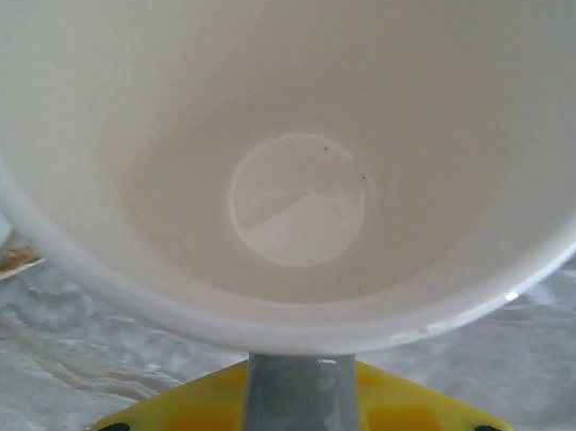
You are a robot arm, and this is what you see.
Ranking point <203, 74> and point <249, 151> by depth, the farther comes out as point <249, 151>.
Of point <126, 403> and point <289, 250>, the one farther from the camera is point <126, 403>.
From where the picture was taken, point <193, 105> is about 108 mm away.
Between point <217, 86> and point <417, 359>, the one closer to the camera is point <217, 86>.
